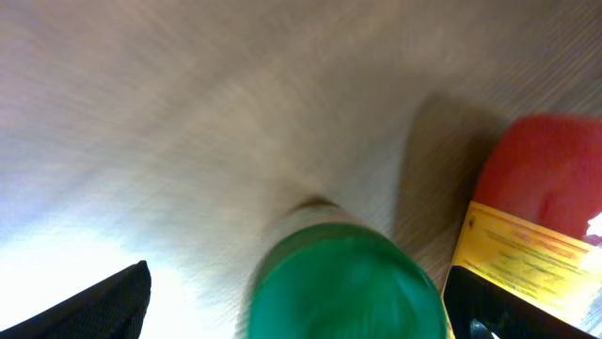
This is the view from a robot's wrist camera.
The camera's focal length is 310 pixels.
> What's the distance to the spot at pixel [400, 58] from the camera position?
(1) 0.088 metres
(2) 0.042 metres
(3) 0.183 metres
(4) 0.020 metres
3
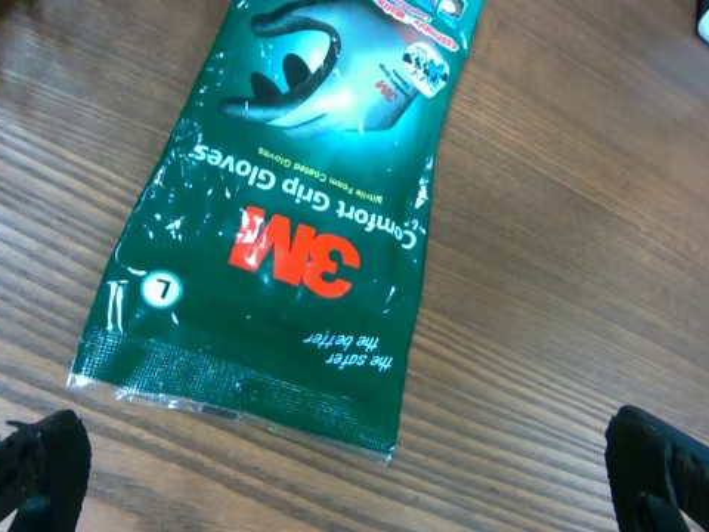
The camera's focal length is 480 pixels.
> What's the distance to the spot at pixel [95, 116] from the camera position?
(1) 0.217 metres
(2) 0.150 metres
1
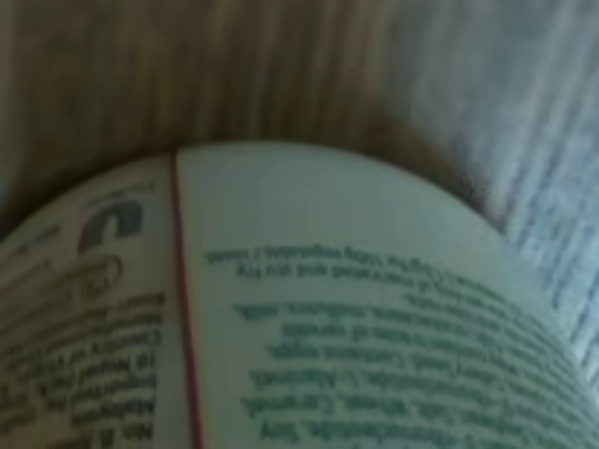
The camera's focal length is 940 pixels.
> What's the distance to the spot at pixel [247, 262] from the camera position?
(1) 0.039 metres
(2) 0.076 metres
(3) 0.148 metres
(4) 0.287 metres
2
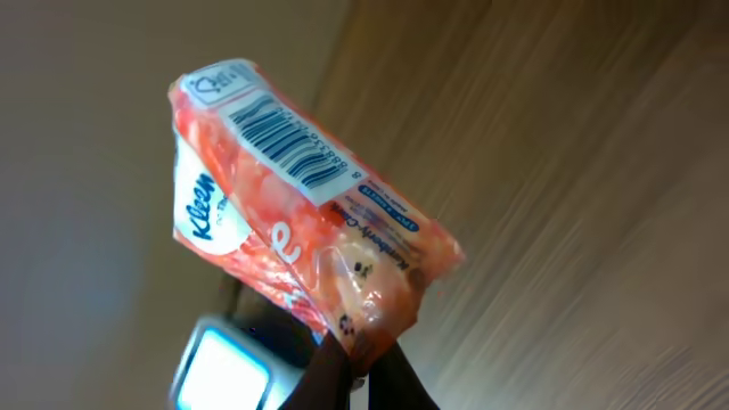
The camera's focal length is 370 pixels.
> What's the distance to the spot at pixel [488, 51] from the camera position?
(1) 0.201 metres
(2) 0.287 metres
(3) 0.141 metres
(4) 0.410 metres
2
